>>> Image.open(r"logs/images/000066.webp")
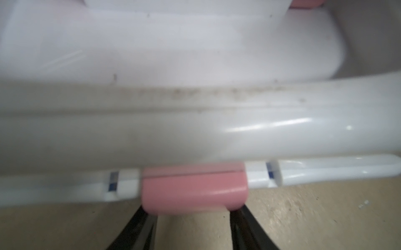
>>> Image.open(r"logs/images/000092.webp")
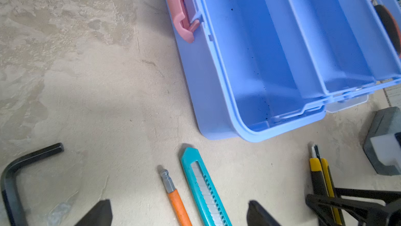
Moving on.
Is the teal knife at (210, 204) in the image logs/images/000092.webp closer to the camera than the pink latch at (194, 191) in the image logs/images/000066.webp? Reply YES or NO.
NO
